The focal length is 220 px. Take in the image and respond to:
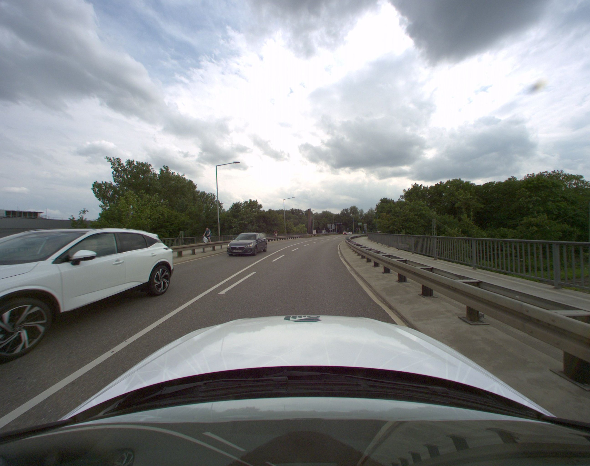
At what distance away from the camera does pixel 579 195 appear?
60633mm

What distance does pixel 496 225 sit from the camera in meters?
61.1

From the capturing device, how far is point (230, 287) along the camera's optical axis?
5973mm

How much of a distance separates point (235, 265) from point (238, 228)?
34.8 m

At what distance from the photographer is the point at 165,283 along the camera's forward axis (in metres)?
5.60

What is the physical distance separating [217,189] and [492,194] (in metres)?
80.6

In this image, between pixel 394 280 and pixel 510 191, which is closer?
pixel 394 280

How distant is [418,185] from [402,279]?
75742 millimetres

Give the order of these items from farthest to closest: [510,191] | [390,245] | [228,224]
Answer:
1. [510,191]
2. [228,224]
3. [390,245]

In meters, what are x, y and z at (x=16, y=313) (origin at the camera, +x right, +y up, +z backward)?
(-3.46, -1.00, -2.71)

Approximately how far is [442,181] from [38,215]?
14267 cm

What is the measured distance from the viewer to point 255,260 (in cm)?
1155

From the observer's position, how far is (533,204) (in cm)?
5349

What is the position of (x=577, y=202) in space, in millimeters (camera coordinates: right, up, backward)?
(70018, 7214, -55604)

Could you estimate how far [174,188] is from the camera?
71.5m

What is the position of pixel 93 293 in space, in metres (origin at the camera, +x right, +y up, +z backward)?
(-3.33, -0.99, -3.57)

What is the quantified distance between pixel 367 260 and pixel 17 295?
31.9 ft

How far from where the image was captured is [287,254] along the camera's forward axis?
46.6 feet

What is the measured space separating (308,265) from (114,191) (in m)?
76.5

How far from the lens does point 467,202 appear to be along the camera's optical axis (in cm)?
6587

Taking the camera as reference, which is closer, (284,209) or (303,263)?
(303,263)

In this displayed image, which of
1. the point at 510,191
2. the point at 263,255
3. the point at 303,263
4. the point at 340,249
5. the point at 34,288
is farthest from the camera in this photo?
the point at 510,191

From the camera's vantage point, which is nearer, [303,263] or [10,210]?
[303,263]
